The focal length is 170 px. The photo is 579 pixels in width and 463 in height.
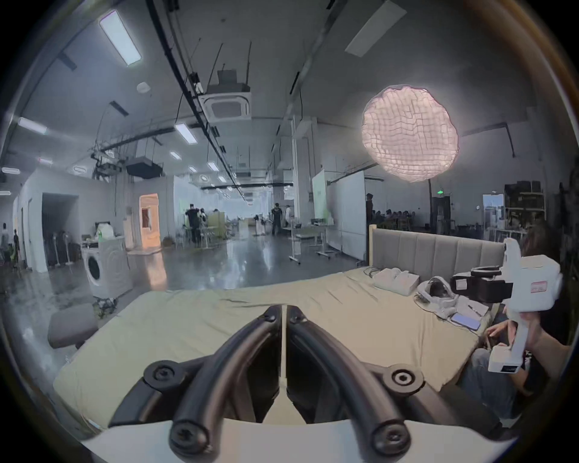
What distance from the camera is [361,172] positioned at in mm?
2958

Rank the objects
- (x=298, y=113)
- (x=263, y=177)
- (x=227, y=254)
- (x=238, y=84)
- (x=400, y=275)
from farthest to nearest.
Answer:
(x=263, y=177)
(x=298, y=113)
(x=227, y=254)
(x=238, y=84)
(x=400, y=275)

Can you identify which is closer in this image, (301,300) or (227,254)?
(301,300)

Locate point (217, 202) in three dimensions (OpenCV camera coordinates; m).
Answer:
(-3.167, -1.328, 7.036)

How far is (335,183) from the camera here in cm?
416.6

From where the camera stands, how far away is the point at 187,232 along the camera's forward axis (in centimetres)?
609.8

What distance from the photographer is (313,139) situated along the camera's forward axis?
249.77 inches

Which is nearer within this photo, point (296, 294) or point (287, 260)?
point (296, 294)

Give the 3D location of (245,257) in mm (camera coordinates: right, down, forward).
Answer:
(-1129, 645, 4299)

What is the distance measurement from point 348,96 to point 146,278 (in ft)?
25.274

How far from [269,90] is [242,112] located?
2.486 m

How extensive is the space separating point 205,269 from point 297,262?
6.580 ft

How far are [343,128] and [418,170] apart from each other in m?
7.511

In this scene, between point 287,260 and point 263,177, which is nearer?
point 287,260

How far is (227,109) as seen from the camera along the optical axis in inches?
110.43

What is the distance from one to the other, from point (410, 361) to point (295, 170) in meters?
6.742

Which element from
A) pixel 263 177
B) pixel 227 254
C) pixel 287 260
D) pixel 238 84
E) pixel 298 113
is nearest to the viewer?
pixel 238 84

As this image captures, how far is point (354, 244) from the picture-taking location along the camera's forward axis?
344.1 cm

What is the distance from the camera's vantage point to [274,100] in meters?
4.865

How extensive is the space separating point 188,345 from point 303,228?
10.222 ft

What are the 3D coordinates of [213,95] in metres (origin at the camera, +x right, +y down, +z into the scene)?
(-1.396, -2.503, 2.271)

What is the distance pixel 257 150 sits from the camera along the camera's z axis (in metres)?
7.646

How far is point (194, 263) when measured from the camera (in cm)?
374.1
